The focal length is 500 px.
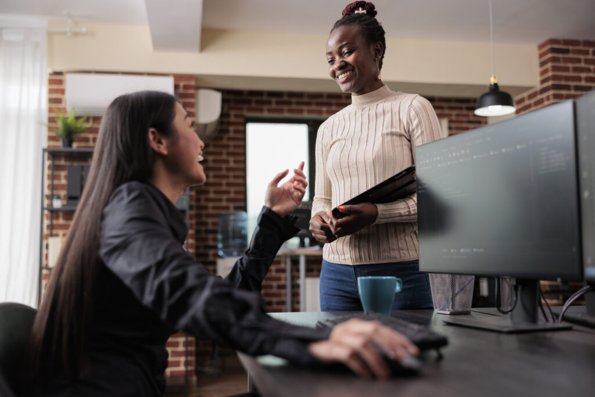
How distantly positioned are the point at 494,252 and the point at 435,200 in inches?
7.2

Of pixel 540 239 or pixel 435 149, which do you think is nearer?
pixel 540 239

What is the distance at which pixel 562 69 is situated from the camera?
4.30m

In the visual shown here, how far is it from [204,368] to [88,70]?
264cm

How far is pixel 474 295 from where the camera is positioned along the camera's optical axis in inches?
176

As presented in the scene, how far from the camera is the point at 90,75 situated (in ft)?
12.3

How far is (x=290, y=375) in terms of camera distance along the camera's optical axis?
61cm

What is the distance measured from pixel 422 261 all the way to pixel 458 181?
21 centimetres

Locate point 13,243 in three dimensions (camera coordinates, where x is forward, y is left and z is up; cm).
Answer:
(369, 209, -33)

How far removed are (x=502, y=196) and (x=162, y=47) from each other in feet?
11.2

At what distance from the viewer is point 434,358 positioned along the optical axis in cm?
70

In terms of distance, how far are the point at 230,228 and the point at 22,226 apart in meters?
1.65

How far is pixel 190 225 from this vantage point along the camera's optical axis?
4027 millimetres

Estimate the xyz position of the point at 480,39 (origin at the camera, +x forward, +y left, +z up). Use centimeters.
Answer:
(425, -155, 134)

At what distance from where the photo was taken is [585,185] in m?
0.83

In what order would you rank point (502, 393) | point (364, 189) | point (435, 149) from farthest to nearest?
point (364, 189)
point (435, 149)
point (502, 393)

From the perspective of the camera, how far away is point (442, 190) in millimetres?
1078

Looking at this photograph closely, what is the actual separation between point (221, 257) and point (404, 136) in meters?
3.34

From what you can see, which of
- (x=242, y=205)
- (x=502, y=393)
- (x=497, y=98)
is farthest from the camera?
(x=242, y=205)

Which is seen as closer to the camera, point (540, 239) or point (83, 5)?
point (540, 239)

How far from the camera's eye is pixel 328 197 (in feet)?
5.29

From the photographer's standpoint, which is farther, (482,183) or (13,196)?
(13,196)

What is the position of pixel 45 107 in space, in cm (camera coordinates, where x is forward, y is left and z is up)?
(383, 192, 69)
